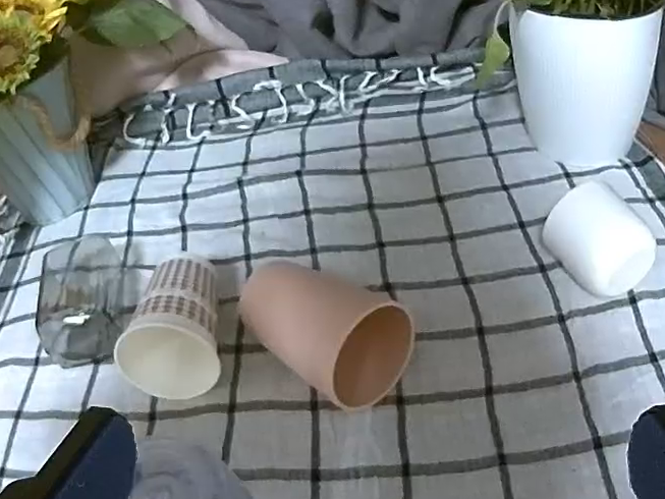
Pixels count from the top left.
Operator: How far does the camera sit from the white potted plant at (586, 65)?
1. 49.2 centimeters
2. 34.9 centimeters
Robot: 1
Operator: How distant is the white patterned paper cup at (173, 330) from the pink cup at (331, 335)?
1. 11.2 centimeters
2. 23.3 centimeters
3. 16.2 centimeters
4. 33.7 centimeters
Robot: 1
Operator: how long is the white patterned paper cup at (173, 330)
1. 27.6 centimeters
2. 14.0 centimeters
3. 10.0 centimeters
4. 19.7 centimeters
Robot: 3
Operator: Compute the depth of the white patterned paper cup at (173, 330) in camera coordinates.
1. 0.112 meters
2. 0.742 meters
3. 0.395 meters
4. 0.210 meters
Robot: 3
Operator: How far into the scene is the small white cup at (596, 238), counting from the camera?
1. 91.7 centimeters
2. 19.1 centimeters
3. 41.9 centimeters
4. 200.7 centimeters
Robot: 3
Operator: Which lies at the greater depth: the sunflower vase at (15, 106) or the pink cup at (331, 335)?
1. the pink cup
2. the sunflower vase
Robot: 2
